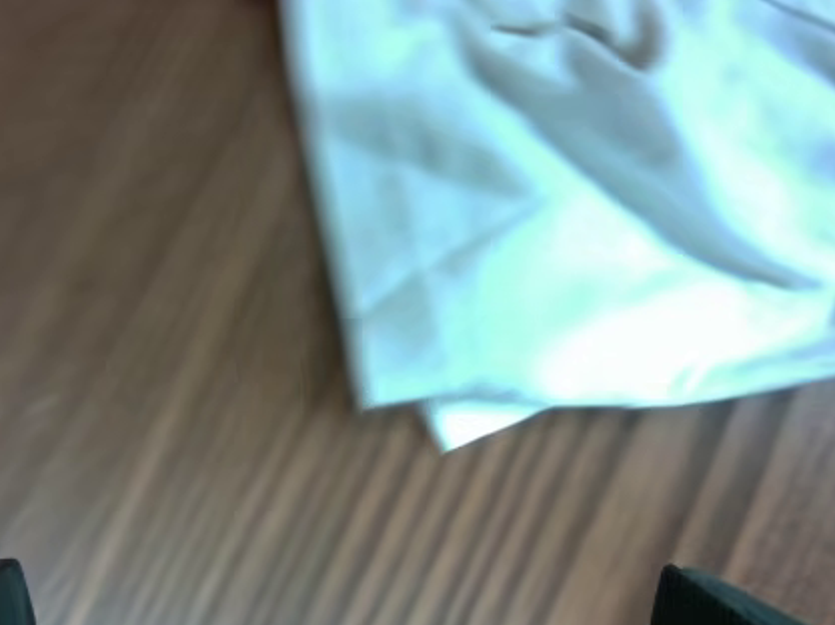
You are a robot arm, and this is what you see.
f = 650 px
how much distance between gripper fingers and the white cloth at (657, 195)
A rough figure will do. 11 cm.
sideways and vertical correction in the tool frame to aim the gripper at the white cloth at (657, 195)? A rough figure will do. Right: 7 cm; up: 4 cm.
